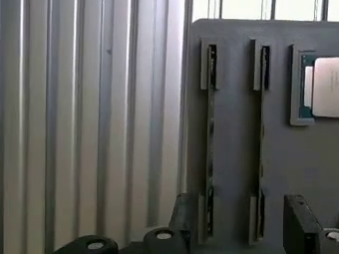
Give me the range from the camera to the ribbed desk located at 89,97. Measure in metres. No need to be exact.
About 0.30 metres from the camera.
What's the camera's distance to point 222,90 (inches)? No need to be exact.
Looks like 11 inches.
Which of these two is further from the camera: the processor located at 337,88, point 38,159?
point 38,159
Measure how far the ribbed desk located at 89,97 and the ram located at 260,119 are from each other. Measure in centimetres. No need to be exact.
The distance is about 13 centimetres.
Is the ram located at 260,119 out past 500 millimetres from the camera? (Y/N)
N
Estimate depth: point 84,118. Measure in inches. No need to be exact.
The camera is 12 inches from point 84,118.
